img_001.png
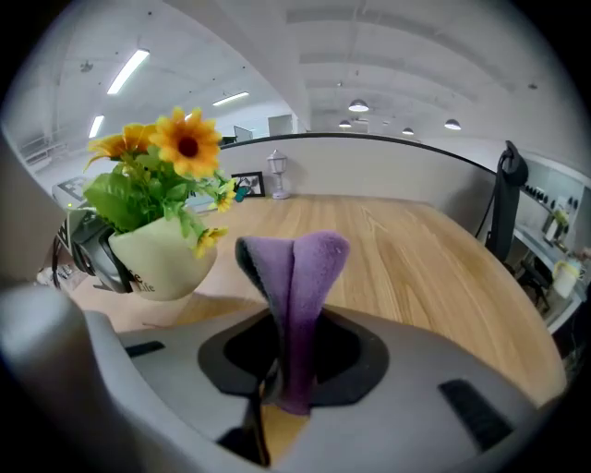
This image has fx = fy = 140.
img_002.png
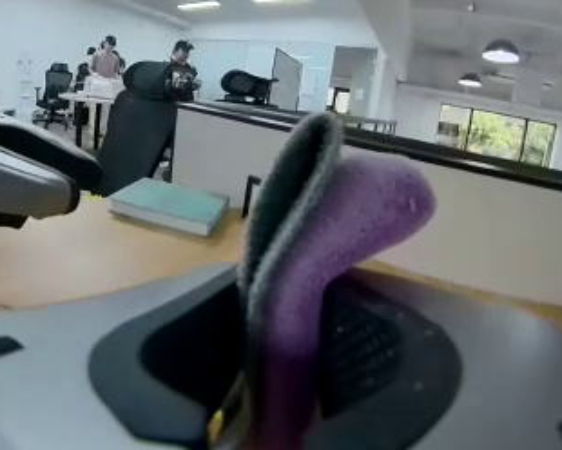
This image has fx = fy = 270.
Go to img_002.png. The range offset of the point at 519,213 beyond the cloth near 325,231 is 37.9 centimetres.
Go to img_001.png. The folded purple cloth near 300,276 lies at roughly 5.9 centimetres from the camera.
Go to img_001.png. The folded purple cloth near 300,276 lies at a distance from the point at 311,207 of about 42.2 centimetres.
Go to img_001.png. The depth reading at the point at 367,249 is 25.7 centimetres.
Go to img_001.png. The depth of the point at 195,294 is 18.6 centimetres.
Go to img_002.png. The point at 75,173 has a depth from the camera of 17.2 centimetres.
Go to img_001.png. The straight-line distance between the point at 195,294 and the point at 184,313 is 3.7 centimetres.
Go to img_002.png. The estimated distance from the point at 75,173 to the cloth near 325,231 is 19.7 centimetres.
